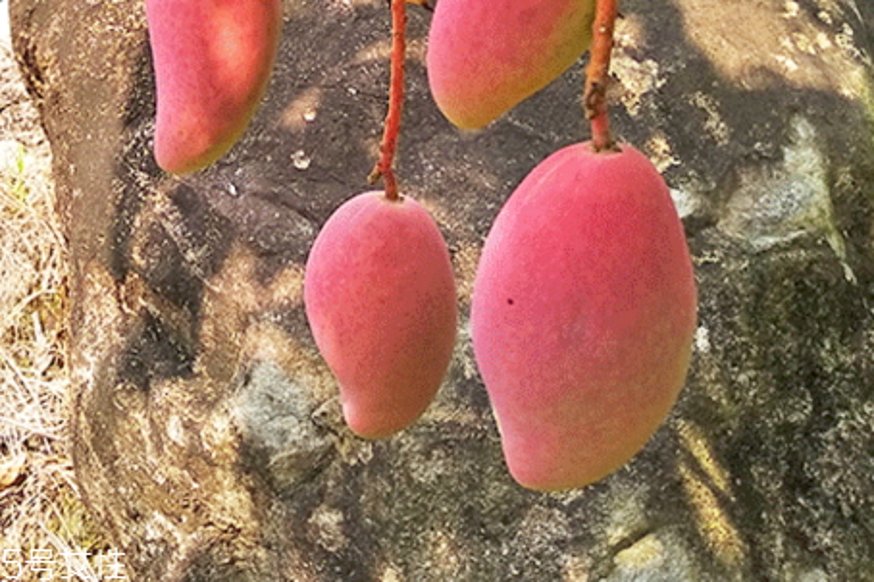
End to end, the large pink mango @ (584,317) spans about 13.0 cm.
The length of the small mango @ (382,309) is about 11.0 cm.
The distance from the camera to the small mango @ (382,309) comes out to 83.6 cm.
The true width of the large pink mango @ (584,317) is 8.7 cm.
